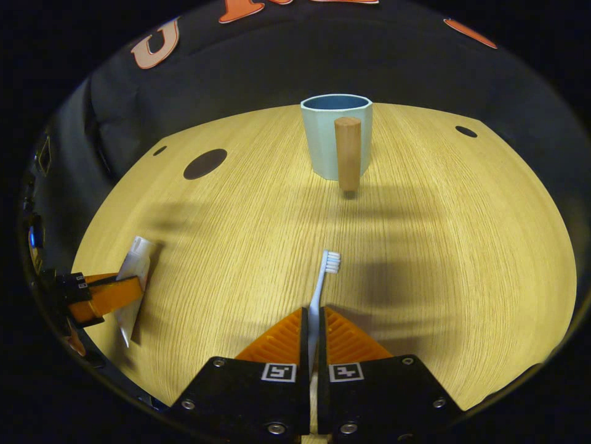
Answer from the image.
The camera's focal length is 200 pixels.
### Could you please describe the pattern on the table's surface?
The table has a fine, streaky wood-grain pattern.

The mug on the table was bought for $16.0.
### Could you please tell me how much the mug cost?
$16.0

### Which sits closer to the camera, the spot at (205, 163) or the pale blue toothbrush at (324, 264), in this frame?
pale blue toothbrush

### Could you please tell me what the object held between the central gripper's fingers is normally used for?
It is normally used for brushing teeth.

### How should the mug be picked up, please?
Gently, by its handle.

